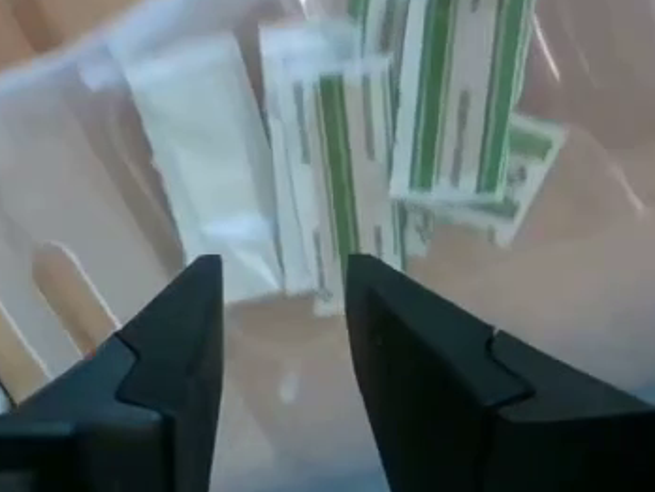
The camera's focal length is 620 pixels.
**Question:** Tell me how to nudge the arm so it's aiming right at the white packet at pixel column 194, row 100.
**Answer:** Left 1.0 inches, up 0.4 inches

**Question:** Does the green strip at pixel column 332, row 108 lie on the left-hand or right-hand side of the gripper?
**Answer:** Right

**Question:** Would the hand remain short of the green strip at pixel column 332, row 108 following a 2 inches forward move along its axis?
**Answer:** Yes

